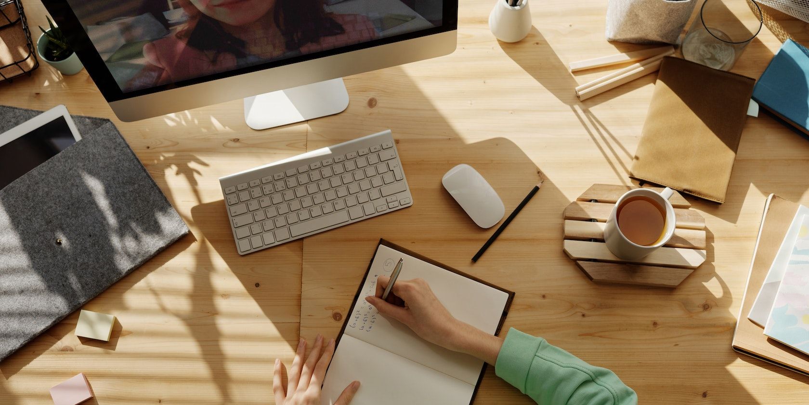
20 cm wide hole, the brown leather notebook @ x=692, y=128 pass or not -> Yes
Need the white wireless keyboard @ x=315, y=191's length. [centimetres] Number only. -> 27.2
open gripper how much for the white ceramic mug @ x=629, y=245, in centimetres? Number only. -> 8.5
Need to know how long the wooden slat coaster @ x=640, y=270 is before moving on. [centimetres] Number only. -> 20.7
What would the black pencil @ x=505, y=222 measure tip to tip, in centimetres? Number only. -> 15.8
I'm about to grab the black pencil @ x=505, y=222. How wide is it, in centimetres? Number only. -> 0.8
The white ceramic mug @ x=629, y=245 length, in centimetres? Number only. -> 12.0
If you measured from the camera, would the white ceramic mug @ x=629, y=245 or the monitor stand @ x=296, y=104 be closer? -> white ceramic mug
